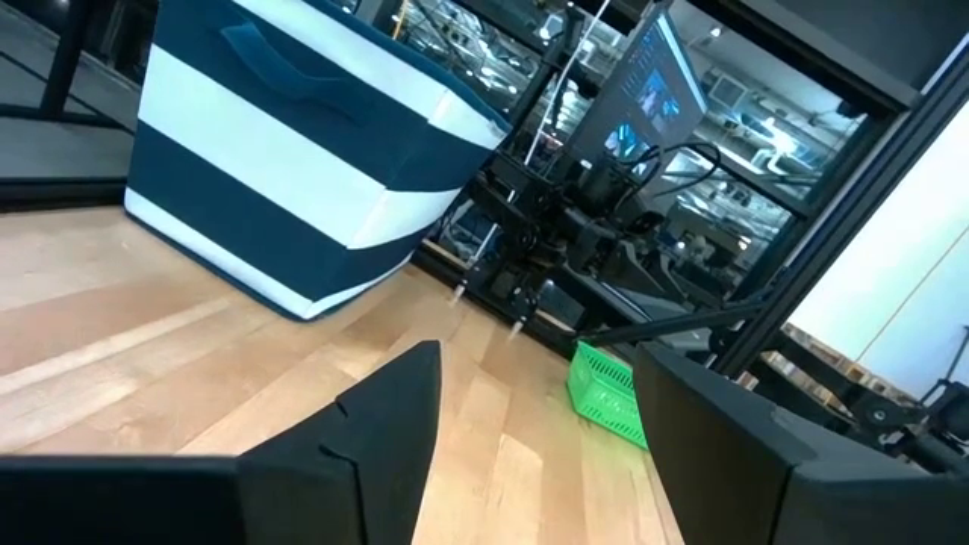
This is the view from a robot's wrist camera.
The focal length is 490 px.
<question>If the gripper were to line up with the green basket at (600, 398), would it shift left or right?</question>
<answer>Confirmed: right.</answer>
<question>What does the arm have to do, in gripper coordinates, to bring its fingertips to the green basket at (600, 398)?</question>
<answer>Move the gripper 4.1 inches right, 9.2 inches down and 13.2 inches forward.</answer>
